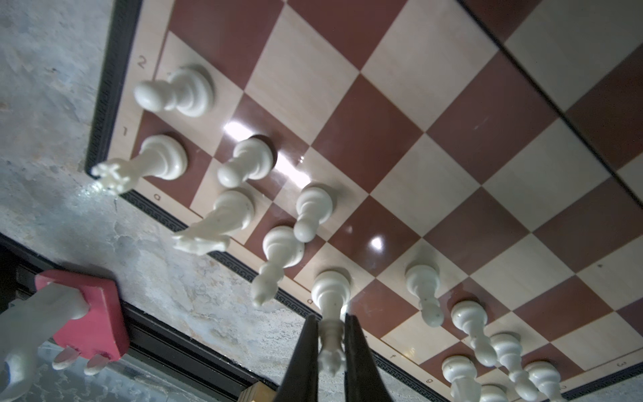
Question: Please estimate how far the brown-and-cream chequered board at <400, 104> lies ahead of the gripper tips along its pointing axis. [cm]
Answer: 2.5

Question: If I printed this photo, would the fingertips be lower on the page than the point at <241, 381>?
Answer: no

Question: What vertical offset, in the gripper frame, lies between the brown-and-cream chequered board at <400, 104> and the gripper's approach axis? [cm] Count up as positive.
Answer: +7.9

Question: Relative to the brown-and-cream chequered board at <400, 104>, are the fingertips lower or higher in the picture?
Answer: lower

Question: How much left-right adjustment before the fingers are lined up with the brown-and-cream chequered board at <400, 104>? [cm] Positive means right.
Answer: +2.6

